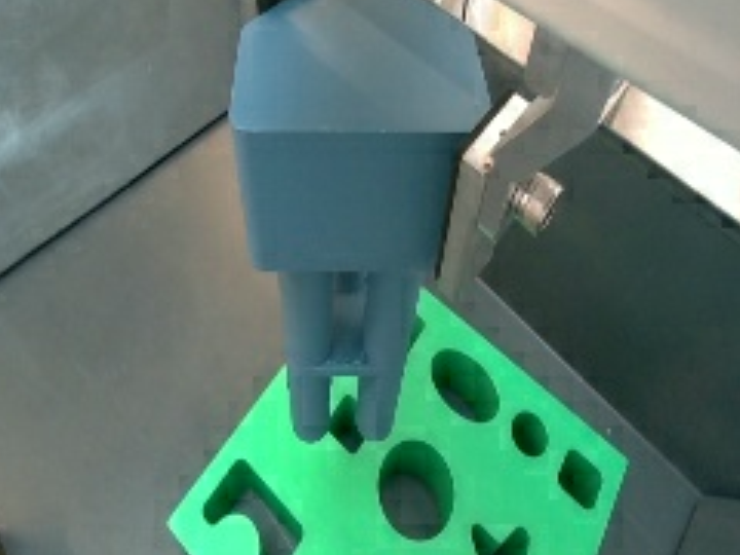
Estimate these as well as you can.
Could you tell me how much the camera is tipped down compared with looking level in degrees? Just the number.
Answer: 53
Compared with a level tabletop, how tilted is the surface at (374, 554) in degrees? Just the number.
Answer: 0
